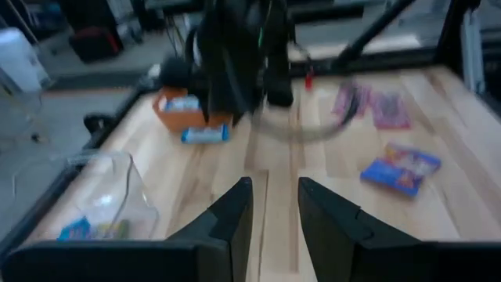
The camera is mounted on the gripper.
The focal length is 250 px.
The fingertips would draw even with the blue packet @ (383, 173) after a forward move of 8.5 inches.
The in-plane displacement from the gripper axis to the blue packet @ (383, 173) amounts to 6.7 inches right and 4.0 inches down.
